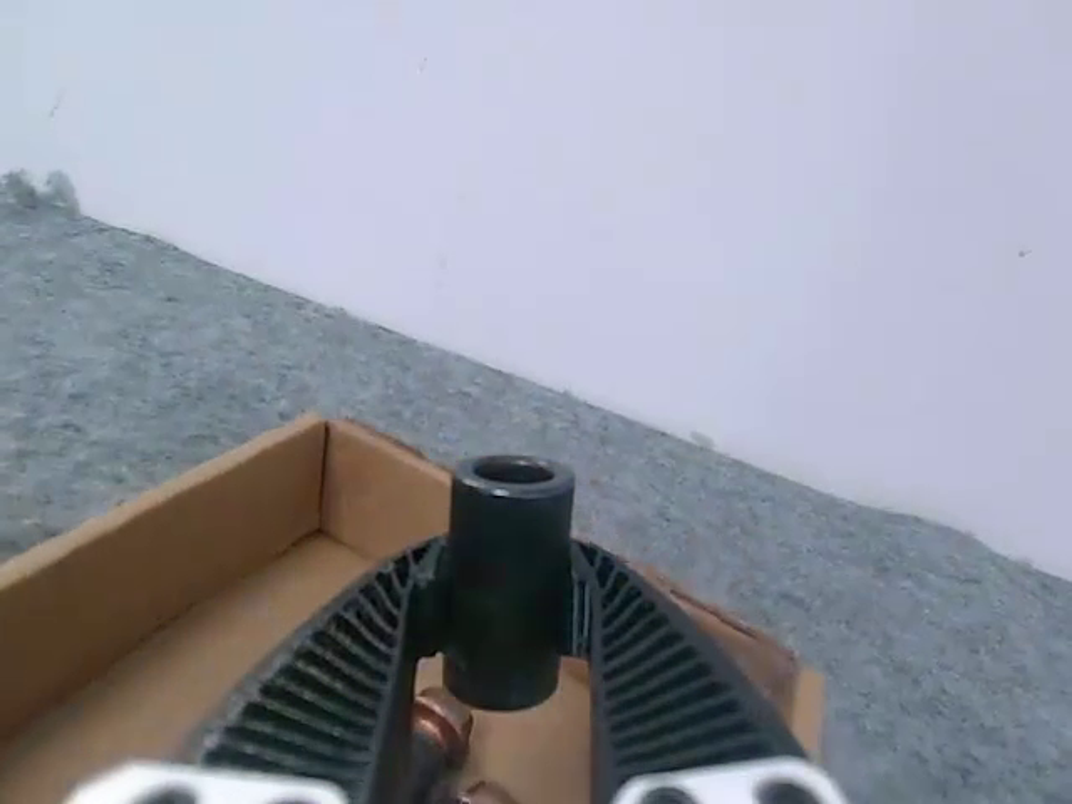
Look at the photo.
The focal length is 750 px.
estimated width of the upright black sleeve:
19 mm.
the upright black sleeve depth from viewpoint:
111 mm.
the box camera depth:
186 mm.
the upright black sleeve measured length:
38 mm.
